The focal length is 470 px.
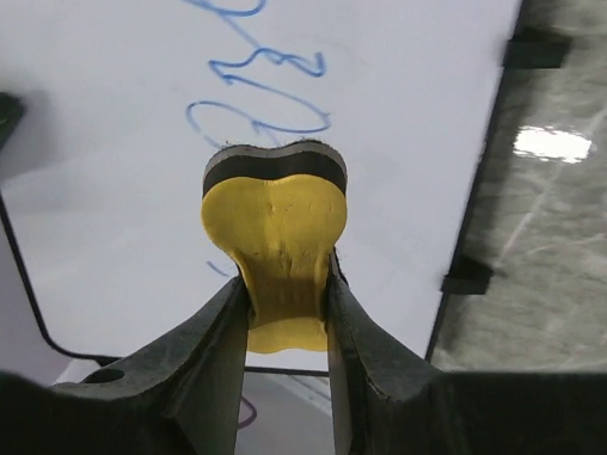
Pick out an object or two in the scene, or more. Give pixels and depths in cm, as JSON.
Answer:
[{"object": "scribbles", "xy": [253, 63], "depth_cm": 24.3}, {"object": "yellow bone-shaped eraser", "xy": [275, 211], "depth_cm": 11.3}]

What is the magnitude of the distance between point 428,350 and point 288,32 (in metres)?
0.244

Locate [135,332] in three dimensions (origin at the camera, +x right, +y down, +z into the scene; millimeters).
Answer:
(-127, 79, 353)

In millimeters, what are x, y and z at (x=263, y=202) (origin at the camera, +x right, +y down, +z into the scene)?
(-9, -6, 112)

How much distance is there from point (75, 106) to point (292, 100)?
12.1 centimetres

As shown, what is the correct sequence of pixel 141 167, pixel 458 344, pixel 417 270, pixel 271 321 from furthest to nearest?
pixel 458 344 → pixel 417 270 → pixel 141 167 → pixel 271 321

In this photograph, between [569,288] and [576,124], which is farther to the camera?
[569,288]

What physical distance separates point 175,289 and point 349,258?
0.406 feet

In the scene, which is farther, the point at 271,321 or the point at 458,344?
the point at 458,344

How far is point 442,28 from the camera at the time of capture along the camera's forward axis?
0.755 feet

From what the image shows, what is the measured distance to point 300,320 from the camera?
139mm

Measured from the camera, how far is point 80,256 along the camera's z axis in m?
0.316

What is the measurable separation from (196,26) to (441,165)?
0.499 ft

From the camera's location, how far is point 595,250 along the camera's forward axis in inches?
10.62

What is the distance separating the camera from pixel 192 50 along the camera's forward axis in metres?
0.241

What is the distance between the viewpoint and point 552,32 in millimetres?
241

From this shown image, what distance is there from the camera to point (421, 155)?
267mm

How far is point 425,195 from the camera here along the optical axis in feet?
0.921
